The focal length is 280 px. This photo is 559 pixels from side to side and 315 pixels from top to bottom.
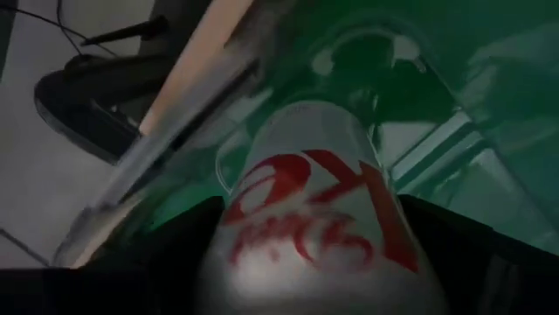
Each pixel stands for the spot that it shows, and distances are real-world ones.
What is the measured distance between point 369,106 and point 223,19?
0.094 m

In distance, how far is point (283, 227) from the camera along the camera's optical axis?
6.6cm

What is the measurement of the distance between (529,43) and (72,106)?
9.15 inches

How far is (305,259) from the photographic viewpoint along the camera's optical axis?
61 millimetres

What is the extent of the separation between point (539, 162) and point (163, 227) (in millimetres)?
194

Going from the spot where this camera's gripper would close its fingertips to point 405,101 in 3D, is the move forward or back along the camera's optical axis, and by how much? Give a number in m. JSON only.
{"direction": "forward", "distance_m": 0.050}

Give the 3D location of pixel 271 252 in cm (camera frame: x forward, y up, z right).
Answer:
(6.3, -2.1, -0.2)

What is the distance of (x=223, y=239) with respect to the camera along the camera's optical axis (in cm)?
7.5

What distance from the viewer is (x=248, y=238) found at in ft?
0.222

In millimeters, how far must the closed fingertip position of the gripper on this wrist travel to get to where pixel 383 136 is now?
86

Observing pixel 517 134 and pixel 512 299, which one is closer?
pixel 512 299

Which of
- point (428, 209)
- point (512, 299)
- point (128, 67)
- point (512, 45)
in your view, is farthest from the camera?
point (128, 67)

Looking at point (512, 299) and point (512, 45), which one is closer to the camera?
point (512, 299)

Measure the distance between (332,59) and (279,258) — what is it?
0.127 meters

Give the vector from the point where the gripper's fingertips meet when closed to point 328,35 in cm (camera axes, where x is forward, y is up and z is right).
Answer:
(4.4, 8.7, 1.6)

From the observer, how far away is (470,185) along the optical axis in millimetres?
171

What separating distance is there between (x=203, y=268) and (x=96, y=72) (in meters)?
0.147

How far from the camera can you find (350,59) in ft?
0.513

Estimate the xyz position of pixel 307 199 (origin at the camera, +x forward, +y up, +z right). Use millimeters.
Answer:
(71, -10, 6)

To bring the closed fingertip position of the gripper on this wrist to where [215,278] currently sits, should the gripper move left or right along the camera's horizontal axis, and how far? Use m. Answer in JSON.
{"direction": "left", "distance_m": 0.026}

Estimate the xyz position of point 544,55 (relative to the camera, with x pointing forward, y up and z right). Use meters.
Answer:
(0.135, 0.050, 0.127)

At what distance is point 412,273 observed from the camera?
0.063 metres

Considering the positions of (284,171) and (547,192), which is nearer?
(284,171)

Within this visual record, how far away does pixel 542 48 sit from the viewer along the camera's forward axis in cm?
13.4

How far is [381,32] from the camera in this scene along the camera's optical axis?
14.7cm

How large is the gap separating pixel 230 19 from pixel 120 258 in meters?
0.128

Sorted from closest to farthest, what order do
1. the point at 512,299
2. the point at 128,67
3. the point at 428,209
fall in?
the point at 512,299
the point at 428,209
the point at 128,67
